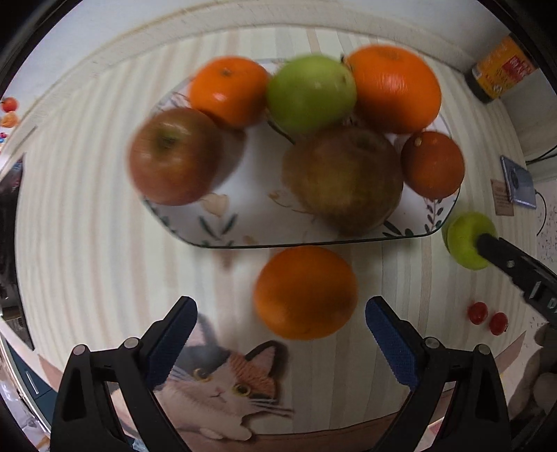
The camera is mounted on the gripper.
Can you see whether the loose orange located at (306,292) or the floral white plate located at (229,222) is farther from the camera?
The floral white plate is the farther one.

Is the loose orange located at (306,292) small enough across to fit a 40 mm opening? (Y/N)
N

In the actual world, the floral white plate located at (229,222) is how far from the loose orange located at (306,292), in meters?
I get 0.075 m.

